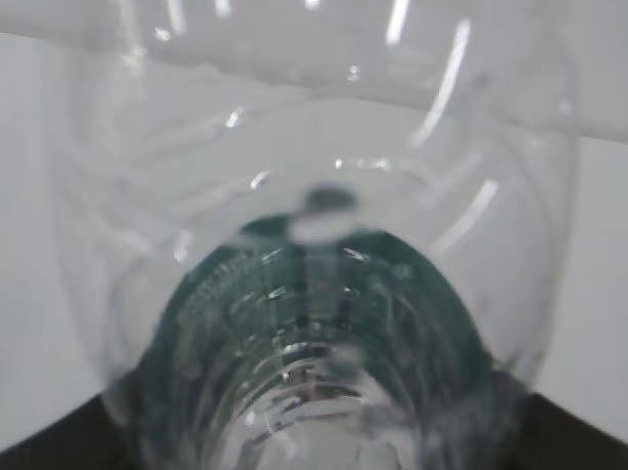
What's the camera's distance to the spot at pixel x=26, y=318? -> Roughly 31.7 cm from the viewpoint.
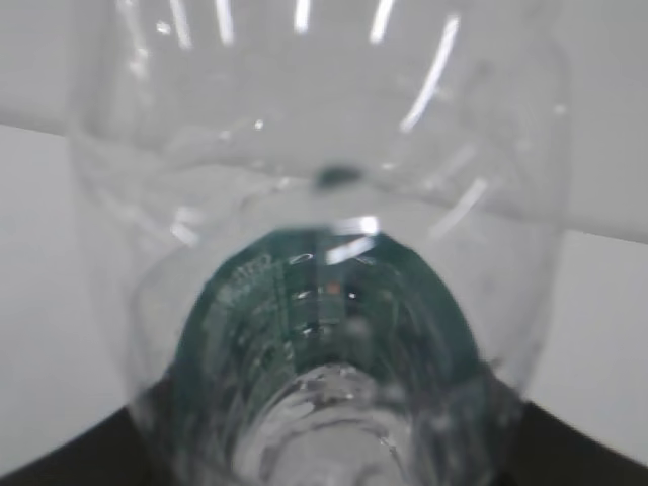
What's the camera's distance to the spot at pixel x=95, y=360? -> Roughly 34.0 cm from the viewpoint.
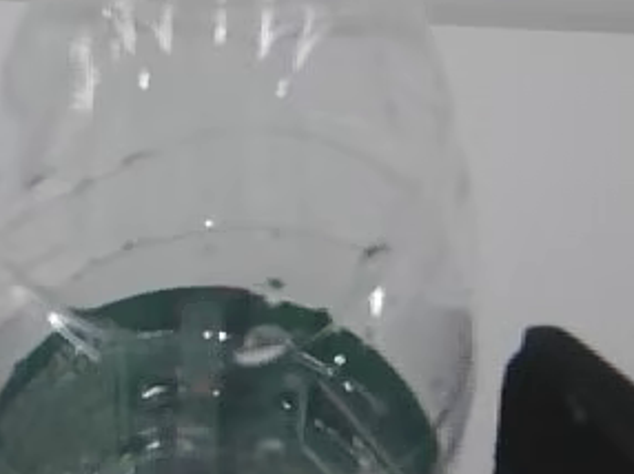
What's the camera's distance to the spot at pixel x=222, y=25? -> Roughly 40.4 cm from the viewpoint.
